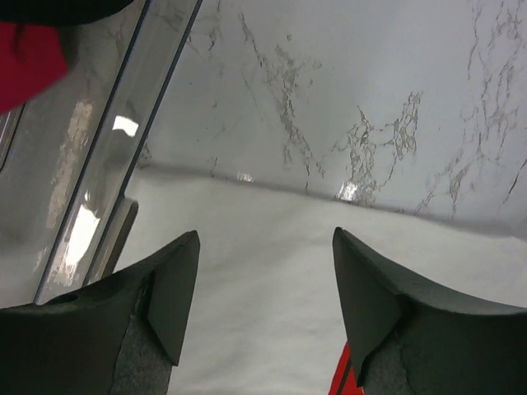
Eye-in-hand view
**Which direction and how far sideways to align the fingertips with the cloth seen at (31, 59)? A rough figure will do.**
Left: 4 in

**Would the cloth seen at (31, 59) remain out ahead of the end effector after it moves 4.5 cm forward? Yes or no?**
Yes

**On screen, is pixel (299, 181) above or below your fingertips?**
Above

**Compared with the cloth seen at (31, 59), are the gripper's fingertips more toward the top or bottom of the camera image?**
Bottom

